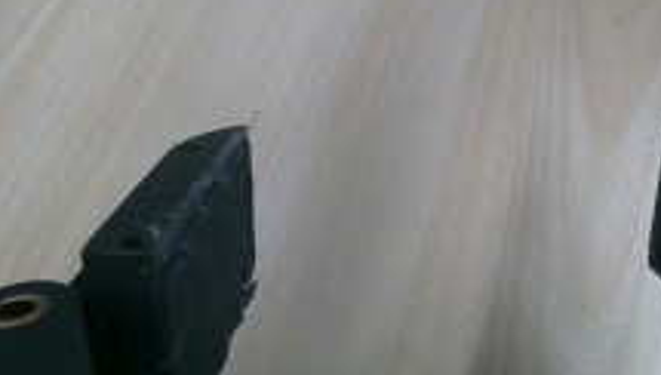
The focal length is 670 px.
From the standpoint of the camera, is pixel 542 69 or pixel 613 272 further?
pixel 542 69

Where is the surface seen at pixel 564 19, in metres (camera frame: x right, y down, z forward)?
(0.064, -0.046, 0.174)

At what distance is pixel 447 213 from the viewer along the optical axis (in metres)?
0.154

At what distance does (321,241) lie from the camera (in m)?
0.155

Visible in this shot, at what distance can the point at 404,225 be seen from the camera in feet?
0.505

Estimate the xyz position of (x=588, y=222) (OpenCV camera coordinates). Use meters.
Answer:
(0.059, 0.008, 0.148)

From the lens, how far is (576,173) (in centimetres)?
15.4

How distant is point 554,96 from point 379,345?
0.076 metres

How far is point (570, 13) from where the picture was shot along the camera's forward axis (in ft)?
0.572

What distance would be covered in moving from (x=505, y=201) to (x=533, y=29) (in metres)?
0.052

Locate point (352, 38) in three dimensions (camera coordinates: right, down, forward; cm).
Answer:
(0.6, -4.1, 18.0)

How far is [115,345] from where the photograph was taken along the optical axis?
75mm

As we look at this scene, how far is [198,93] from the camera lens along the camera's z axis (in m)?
0.177

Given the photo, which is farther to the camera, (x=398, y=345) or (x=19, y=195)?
(x=19, y=195)

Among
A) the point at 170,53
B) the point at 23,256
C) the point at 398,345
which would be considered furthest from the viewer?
the point at 170,53

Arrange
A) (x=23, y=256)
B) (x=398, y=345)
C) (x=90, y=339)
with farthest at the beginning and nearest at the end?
(x=23, y=256) → (x=398, y=345) → (x=90, y=339)

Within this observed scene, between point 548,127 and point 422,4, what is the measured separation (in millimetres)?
51

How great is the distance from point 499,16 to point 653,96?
0.046 m

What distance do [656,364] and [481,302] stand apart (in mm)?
37

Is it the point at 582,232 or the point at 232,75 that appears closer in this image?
the point at 582,232

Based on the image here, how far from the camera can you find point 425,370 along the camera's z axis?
0.140 metres

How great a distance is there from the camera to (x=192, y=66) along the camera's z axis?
0.182 m
